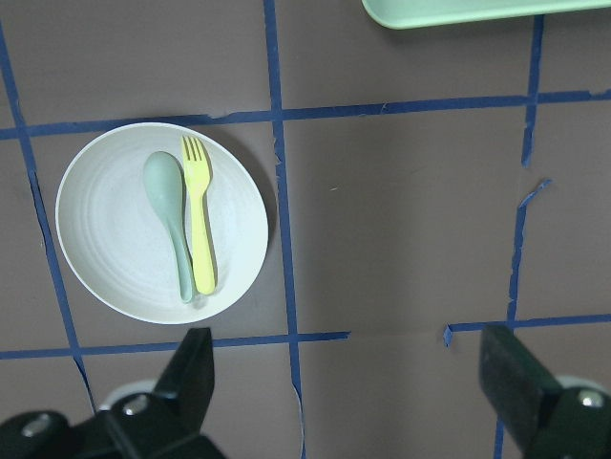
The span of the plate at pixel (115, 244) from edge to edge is 20.1 cm.
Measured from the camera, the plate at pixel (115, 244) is 45.0 cm away.
